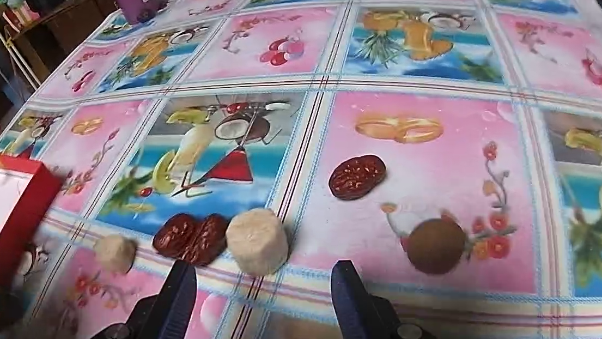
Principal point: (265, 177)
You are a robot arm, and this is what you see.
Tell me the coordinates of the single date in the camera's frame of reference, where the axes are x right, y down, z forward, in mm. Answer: (45, -2, 156)
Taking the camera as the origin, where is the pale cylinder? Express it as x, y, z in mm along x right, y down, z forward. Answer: (-2, 25, 135)
